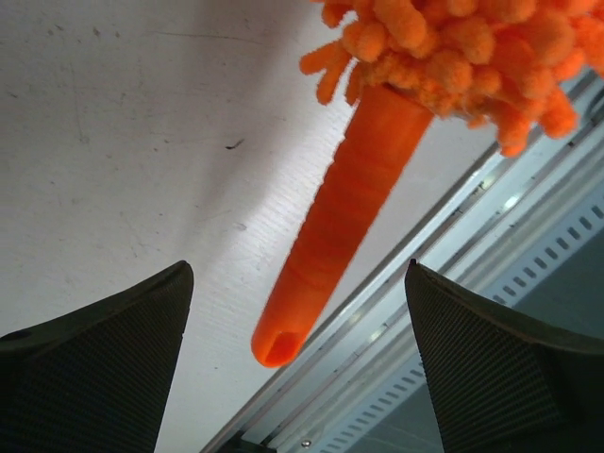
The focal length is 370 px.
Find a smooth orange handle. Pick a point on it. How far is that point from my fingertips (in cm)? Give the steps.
Where the fingertips would meet: pixel (297, 270), depth ~ 14.9 cm
Smooth orange handle: pixel (389, 125), depth ~ 11.0 cm
Ahead = object depth - fingertip depth = 11.0 - 14.9 = -3.9 cm
Right of the fingertips ~ 2.8 cm
Down from the fingertips ~ -4.8 cm
Straight-line distance = sqrt(ahead**2 + right**2 + down**2) = sqrt((-3.9)**2 + 2.8**2 + (-4.8)**2) = 6.8 cm
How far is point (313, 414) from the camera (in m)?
0.346
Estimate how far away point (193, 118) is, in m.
0.204
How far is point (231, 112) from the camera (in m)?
0.206
